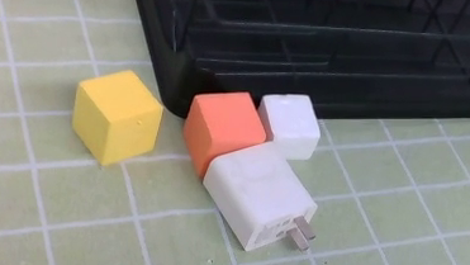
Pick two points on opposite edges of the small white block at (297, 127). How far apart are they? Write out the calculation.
True size ≈ 3.6 cm
Edges: (264, 127), (318, 127)
Size in the image = 318 - 264 = 54 px
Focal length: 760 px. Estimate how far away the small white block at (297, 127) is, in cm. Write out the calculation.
Depth = focal length · true size / size in the image = 760 · 3.6 / 54 = 50.7 cm
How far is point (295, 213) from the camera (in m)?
0.441
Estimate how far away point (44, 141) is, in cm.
45.1
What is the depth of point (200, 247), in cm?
43.9
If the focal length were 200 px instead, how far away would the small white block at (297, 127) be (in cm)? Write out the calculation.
Depth = focal length · true size / size in the image = 200 · 3.6 / 54 = 13.3 cm
